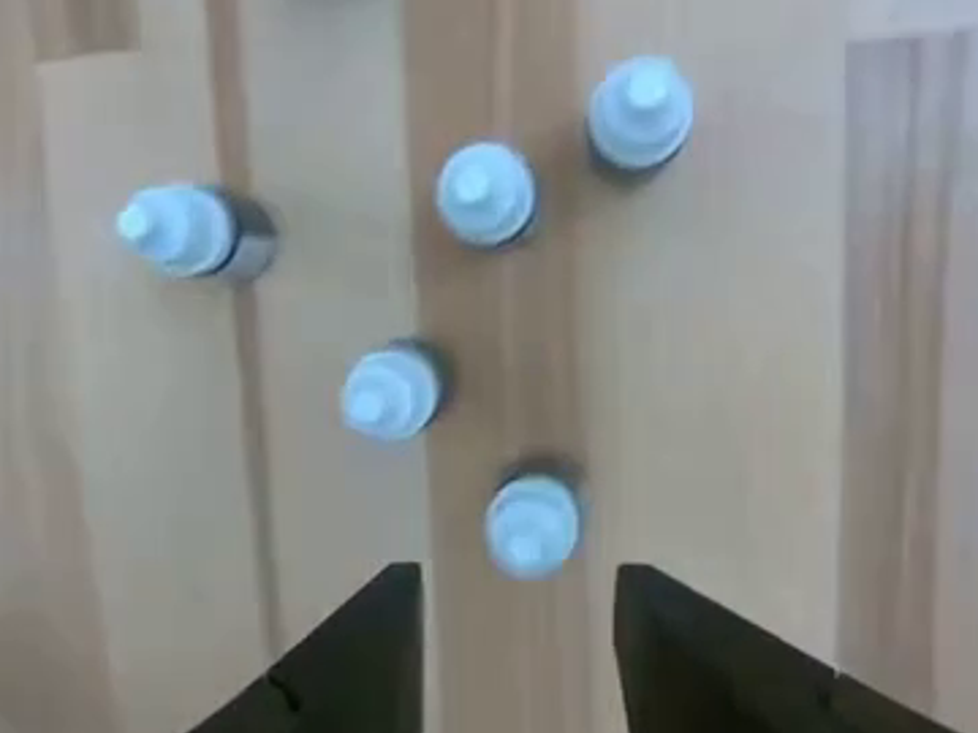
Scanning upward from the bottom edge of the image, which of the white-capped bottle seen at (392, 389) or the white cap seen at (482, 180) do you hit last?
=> The white cap.
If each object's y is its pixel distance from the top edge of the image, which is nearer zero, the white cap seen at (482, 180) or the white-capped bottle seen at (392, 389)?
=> The white cap.
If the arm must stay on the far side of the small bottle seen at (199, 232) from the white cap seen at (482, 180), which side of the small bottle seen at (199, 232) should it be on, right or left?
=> Left.
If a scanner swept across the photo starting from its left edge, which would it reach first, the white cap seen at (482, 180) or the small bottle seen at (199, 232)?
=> The small bottle.
